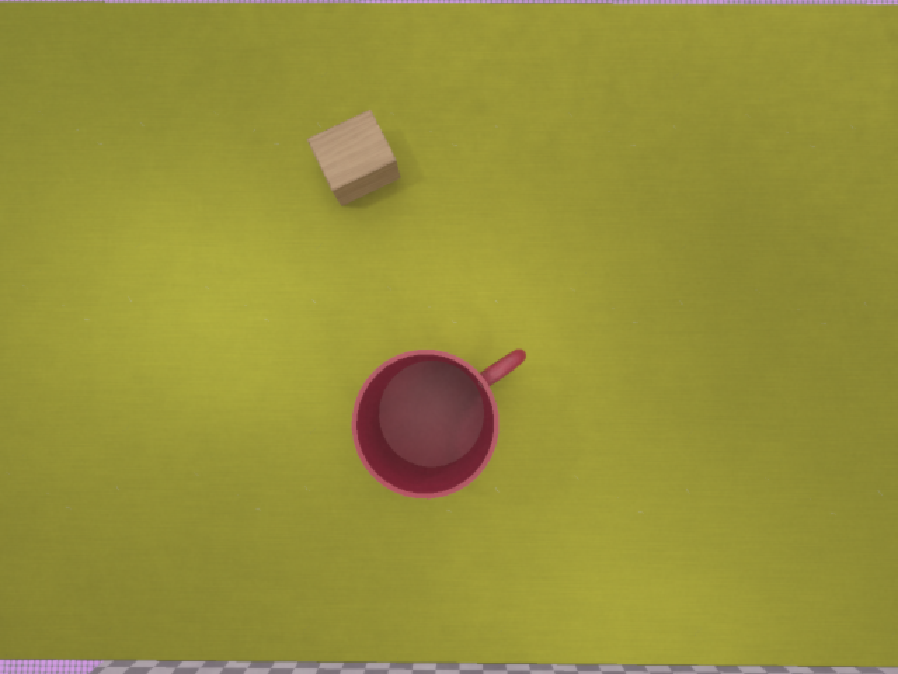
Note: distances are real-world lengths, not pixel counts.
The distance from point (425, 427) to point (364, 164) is 21 centimetres.
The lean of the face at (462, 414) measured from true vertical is 90 degrees.
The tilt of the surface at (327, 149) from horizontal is 0 degrees.
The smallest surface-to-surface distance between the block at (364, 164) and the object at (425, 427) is 14 centimetres.
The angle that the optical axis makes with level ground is 85 degrees.
